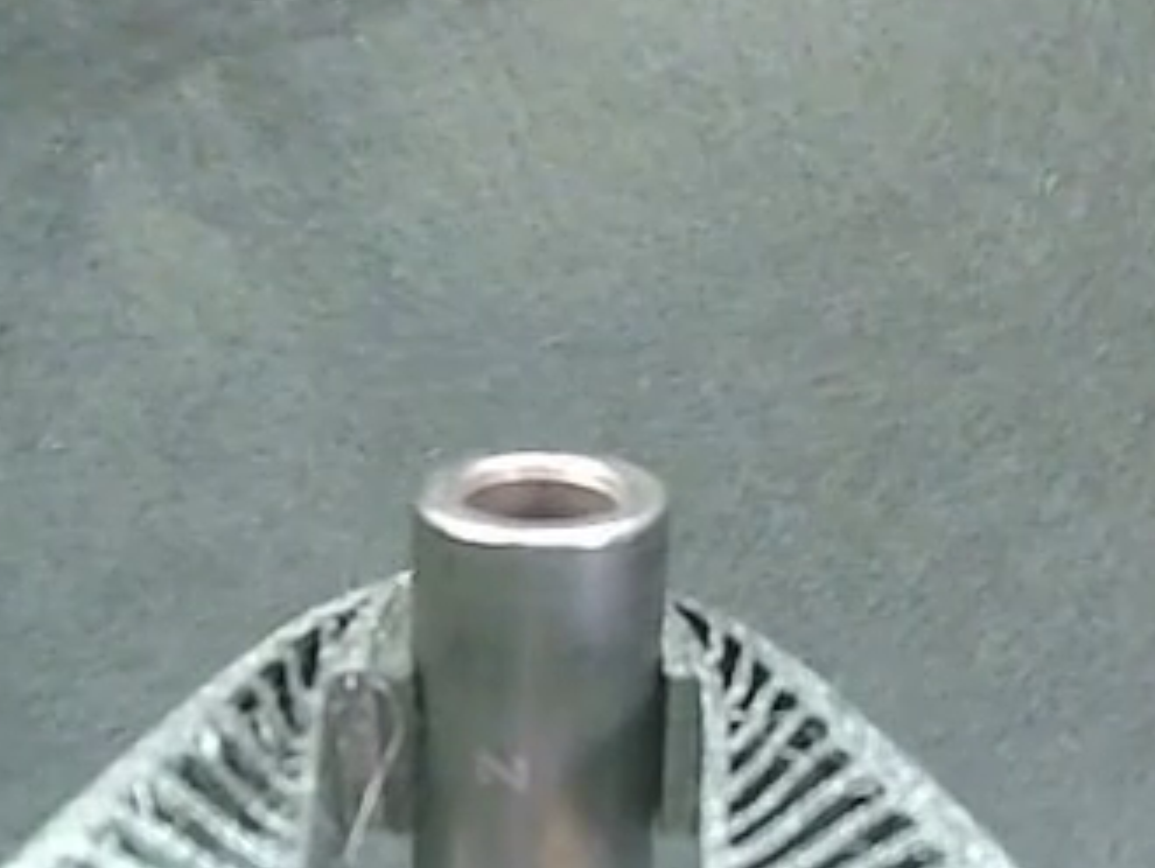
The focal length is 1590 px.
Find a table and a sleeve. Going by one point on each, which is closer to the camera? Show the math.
Table: at (1044, 82), depth ≈ 30.3 cm
Sleeve: at (540, 747), depth ≈ 11.8 cm
Compare the depths: 11.8 < 30.3
Closer: sleeve
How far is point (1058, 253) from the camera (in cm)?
28.9
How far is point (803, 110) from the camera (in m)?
0.292
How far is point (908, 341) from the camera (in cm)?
27.8
